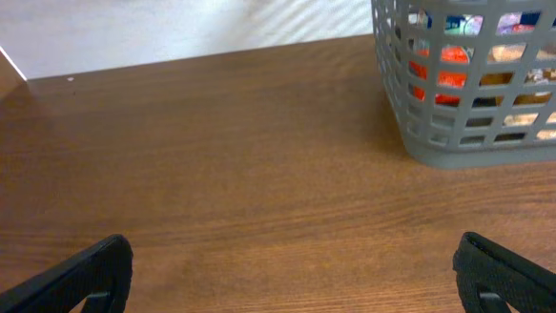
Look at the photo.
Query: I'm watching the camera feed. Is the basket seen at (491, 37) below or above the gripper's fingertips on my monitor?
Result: above
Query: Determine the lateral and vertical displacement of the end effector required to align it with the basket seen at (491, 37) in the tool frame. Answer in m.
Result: 0.130 metres right, 0.043 metres up
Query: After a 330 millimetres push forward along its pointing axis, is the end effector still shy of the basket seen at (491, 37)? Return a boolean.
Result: false
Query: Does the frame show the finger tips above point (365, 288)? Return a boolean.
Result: true
